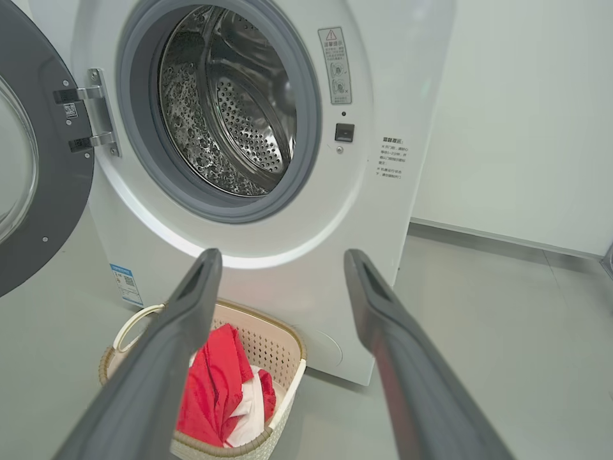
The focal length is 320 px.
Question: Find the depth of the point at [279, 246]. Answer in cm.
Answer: 47.3

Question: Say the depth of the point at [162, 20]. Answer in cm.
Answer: 37.8

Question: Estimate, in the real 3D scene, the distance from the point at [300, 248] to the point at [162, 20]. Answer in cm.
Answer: 35.2

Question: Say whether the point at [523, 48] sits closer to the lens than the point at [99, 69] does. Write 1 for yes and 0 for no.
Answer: 0

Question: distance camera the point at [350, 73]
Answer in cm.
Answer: 33.3

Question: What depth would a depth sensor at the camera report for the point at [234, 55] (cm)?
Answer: 69.4

